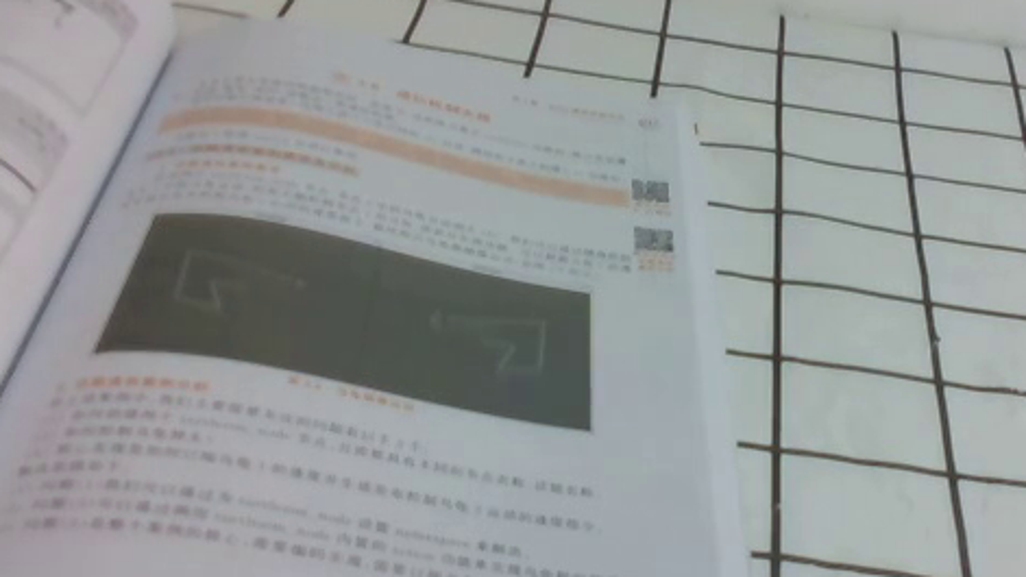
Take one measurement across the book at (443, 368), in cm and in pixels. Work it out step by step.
Actual span ≈ 17.7 cm
Opposite edges: (33, 328), (720, 396)
Span in pixels = √((720 − 33)² + (396 − 328)²) = 690 px
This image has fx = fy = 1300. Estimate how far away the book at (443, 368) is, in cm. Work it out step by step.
Distance = focal length × actual span / span in pixels = 1300 × 17.7 / 690 = 33.3 cm
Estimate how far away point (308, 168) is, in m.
0.400
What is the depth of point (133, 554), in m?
0.279
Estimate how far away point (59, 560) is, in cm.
27.6
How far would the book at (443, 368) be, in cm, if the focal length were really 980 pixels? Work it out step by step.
Distance = focal length × actual span / span in pixels = 980 × 17.7 / 690 = 25.1 cm
